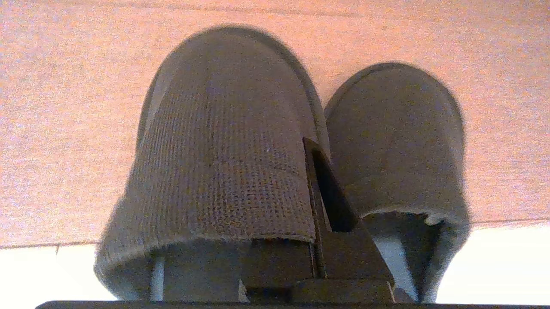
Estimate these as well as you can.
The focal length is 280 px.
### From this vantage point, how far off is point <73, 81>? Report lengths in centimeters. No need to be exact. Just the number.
21

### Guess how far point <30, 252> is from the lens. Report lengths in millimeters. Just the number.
174

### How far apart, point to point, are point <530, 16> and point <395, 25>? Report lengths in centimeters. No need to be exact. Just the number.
15

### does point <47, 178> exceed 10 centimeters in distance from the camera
yes

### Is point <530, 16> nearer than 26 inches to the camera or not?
yes

